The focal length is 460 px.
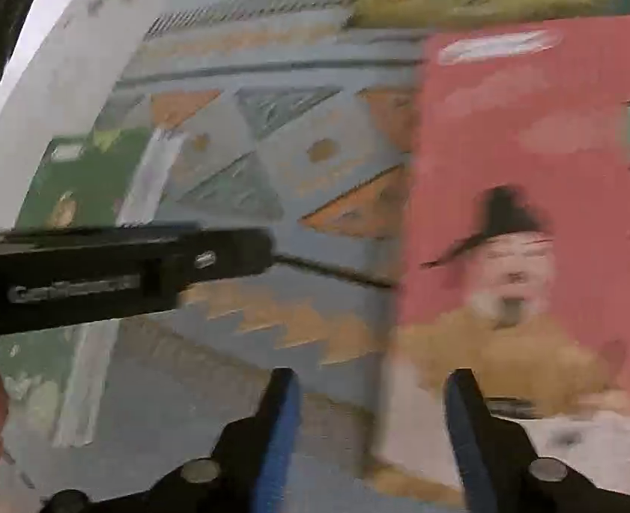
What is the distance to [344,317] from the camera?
21.8 centimetres

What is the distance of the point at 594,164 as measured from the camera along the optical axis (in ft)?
0.53

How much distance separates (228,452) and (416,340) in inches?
4.74

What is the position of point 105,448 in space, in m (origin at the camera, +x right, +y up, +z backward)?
(-0.141, -0.124, -0.265)

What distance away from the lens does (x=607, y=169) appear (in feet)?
0.52

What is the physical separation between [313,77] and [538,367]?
220mm

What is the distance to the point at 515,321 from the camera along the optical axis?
0.547 ft

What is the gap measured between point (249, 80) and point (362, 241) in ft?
0.53

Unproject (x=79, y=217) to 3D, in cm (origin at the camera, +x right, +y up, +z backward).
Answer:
(-17.7, 2.9, -31.4)

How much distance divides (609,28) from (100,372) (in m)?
0.36

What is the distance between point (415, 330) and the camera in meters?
0.19

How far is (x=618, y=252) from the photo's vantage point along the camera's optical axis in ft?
0.49

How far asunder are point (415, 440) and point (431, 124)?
148 mm

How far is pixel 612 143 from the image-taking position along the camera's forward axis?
16.0cm

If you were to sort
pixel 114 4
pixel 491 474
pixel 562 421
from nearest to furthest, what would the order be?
1. pixel 491 474
2. pixel 562 421
3. pixel 114 4

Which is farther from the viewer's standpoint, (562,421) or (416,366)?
(416,366)

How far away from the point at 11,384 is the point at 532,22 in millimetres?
437

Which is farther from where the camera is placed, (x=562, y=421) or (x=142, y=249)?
(x=562, y=421)

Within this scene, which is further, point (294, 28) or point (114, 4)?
point (114, 4)

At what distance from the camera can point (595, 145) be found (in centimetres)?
16.4

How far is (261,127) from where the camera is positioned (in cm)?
28.9

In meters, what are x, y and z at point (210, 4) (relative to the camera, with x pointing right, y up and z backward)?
(-0.105, 0.237, -0.386)

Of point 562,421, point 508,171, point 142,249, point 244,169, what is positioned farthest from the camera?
point 244,169
